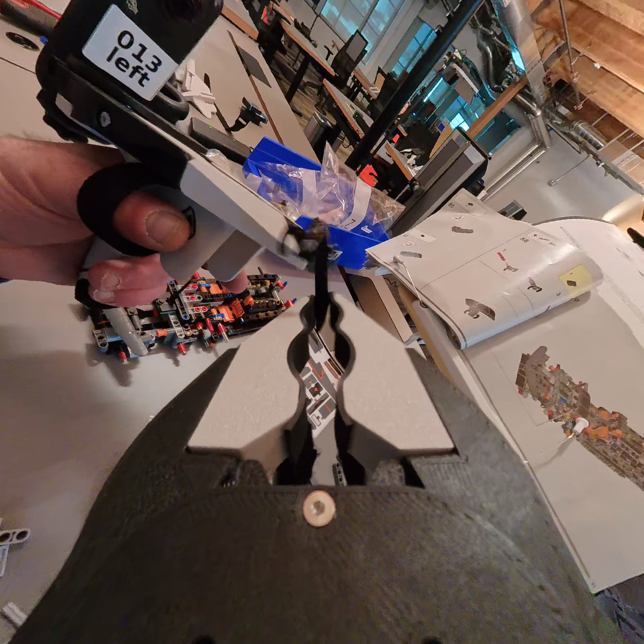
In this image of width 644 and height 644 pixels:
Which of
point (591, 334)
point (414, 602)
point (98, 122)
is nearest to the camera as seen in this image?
point (414, 602)

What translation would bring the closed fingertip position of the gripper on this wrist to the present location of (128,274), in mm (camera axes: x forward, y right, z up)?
(5, -113, 13)

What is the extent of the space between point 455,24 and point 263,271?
0.891m

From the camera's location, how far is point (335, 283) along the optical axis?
58.5cm

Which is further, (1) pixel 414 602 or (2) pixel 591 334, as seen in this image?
(2) pixel 591 334

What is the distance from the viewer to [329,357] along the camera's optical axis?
44.6 cm

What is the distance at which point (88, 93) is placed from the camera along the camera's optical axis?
0.111 meters

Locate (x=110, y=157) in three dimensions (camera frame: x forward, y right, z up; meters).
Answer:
(0.136, -0.106, 0.083)

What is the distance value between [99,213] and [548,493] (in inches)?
16.76

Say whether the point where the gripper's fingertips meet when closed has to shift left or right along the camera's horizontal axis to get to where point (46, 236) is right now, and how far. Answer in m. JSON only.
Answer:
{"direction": "left", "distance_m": 0.144}

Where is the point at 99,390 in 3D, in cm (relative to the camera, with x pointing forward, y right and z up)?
(24.6, -20.3, -6.2)

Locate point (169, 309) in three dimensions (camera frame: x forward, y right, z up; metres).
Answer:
(0.292, -0.164, 0.014)

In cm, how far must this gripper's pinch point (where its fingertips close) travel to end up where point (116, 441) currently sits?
23.0

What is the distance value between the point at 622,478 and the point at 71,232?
49.6 centimetres

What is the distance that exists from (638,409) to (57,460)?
548 mm

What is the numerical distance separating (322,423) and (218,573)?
347 mm

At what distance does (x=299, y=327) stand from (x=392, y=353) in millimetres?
36

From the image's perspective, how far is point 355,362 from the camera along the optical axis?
8.9cm

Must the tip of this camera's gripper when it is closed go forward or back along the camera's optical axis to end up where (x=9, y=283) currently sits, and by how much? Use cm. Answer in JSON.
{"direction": "forward", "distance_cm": 9.5}

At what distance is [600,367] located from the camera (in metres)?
0.306

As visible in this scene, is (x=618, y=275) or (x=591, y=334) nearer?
(x=591, y=334)

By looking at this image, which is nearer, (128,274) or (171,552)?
(171,552)

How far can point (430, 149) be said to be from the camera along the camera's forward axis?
117.52 inches

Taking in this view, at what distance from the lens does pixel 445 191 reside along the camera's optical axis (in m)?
0.686

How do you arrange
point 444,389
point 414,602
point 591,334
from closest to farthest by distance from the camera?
1. point 414,602
2. point 444,389
3. point 591,334

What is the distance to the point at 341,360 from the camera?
11.0cm

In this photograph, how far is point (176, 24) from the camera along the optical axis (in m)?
0.149
